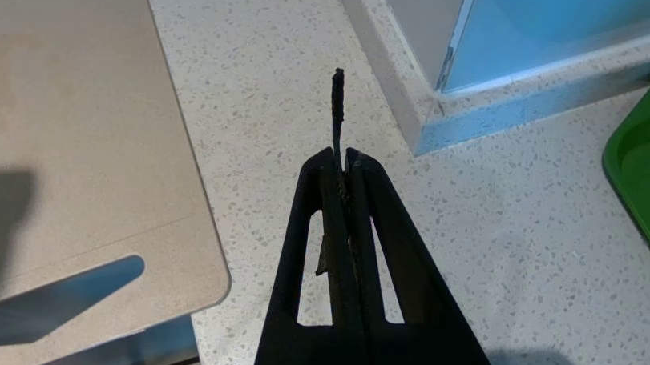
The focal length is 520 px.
Estimate, in the real 3D scene, the distance from the spot at pixel <564, 70> to the spot at pixel <393, 150>. I need it in cm. Leave out the unit.
Answer: 12.4
Is it more than 14 centimetres from the camera to the spot at pixel <28, 338>? Write 1 for yes and 0 for no.
Answer: 1
The spot at pixel <463, 22> from the spot at pixel <261, 151>, distance in cm? Leave out the unit.
Answer: 16.6
